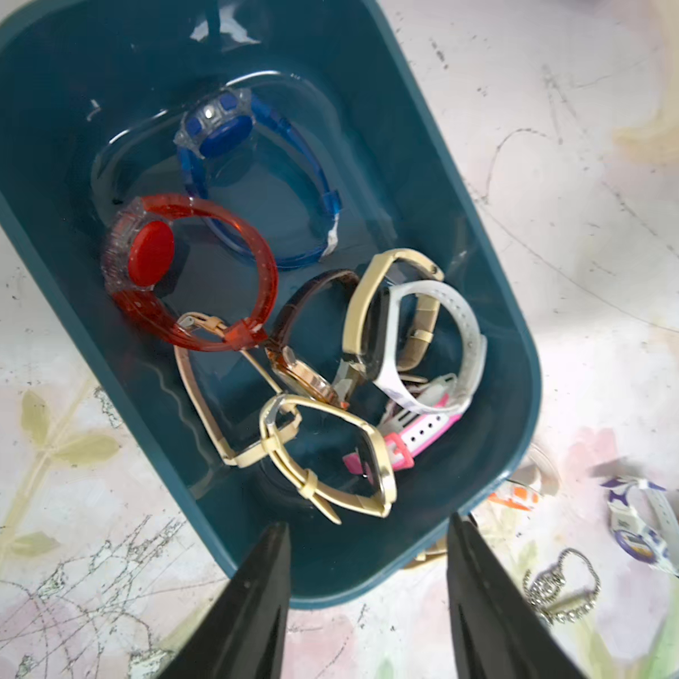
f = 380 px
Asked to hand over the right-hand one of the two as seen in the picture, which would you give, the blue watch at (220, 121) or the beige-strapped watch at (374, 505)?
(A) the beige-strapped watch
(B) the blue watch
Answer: A
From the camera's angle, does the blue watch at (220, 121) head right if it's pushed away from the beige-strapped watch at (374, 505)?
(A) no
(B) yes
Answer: A
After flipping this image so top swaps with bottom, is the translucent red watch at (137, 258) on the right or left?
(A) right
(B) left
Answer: B
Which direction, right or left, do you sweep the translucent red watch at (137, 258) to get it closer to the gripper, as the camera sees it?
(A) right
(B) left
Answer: A
